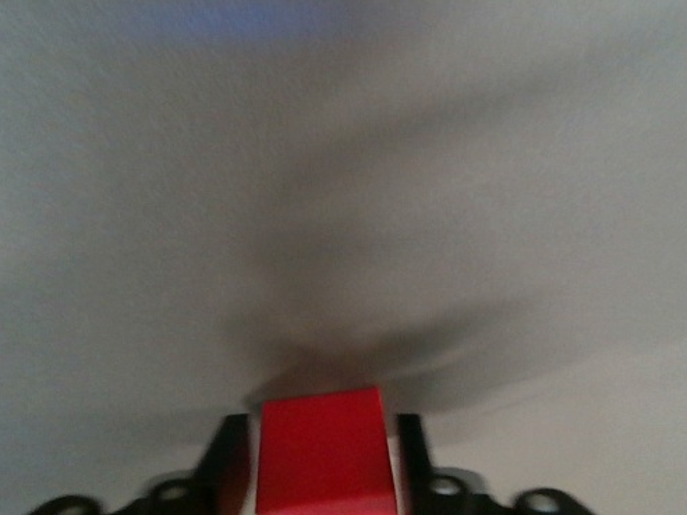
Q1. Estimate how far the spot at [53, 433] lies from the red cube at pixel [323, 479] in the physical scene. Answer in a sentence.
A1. From the red cube at pixel [323, 479] to the spot at [53, 433] it is 8.1 cm.

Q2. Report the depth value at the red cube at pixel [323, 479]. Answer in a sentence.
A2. Seen from the camera, the red cube at pixel [323, 479] lies at a depth of 14.7 cm.

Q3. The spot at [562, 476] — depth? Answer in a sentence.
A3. As far as I can tell, the spot at [562, 476] is 19.3 cm from the camera.

